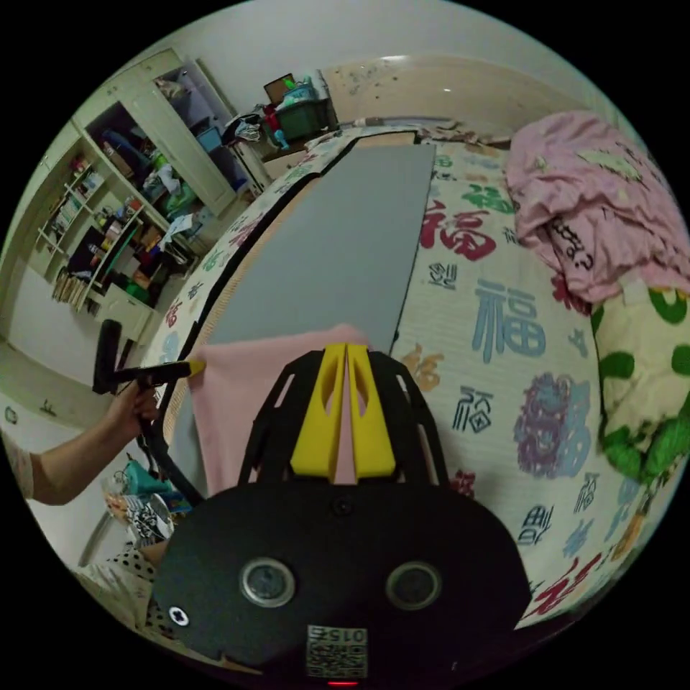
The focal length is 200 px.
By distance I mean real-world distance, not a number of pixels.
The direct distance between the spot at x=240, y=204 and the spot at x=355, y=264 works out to 2.683m.
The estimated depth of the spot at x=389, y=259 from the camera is 0.346m.
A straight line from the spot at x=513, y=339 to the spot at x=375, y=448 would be 0.299m long.
